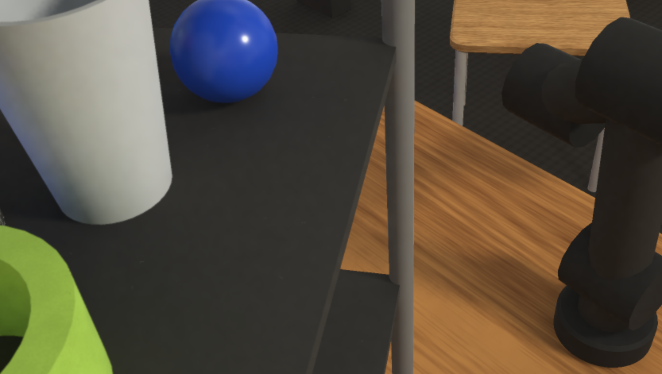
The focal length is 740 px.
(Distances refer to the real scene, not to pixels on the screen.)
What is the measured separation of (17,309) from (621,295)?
0.577m

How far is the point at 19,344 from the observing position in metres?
0.291

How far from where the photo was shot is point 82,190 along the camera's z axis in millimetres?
323

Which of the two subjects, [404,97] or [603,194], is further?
[603,194]

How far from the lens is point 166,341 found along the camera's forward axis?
0.939ft

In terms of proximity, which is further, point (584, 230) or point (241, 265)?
point (584, 230)

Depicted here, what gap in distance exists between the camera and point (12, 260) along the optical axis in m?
0.258

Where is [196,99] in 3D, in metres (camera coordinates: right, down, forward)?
(-0.075, -0.049, 0.411)

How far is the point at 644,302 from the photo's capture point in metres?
0.701

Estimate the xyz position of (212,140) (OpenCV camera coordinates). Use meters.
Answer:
(-0.061, -0.024, 0.381)

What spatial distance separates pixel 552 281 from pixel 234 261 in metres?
0.622

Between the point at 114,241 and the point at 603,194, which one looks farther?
the point at 603,194

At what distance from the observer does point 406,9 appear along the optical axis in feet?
1.389

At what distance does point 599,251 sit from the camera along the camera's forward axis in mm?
694

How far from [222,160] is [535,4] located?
172.8 centimetres

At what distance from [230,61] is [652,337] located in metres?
0.578

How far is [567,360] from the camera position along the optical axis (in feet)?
2.543
